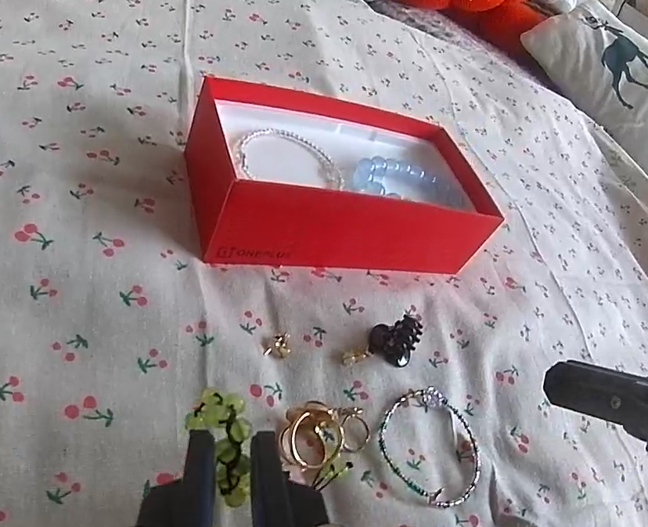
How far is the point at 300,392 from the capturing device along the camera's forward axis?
21.0cm

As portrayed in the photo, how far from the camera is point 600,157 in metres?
0.634

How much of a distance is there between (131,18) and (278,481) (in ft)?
1.351

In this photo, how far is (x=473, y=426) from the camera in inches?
9.38

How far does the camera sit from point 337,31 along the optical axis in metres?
0.473

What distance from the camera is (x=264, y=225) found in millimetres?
231

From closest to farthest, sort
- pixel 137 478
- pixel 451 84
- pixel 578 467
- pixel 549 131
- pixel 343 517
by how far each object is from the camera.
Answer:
pixel 137 478
pixel 343 517
pixel 578 467
pixel 451 84
pixel 549 131

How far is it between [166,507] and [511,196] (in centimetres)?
43.5

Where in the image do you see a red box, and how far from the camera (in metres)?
[333, 236], 0.253 metres

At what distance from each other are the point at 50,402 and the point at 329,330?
0.136 m

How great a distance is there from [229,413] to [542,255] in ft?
1.155

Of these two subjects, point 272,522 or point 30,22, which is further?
point 30,22

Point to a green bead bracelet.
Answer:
(431, 448)

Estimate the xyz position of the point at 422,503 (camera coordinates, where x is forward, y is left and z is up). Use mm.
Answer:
(193, -48, -103)

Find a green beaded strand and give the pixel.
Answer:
[228, 460]

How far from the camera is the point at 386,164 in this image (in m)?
0.293

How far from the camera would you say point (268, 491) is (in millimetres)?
82

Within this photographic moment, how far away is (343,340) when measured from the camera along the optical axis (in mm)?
240

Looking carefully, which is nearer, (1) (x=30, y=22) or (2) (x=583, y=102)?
(1) (x=30, y=22)

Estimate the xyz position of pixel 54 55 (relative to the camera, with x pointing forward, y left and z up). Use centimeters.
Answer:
(30.0, 19.3, 16.6)
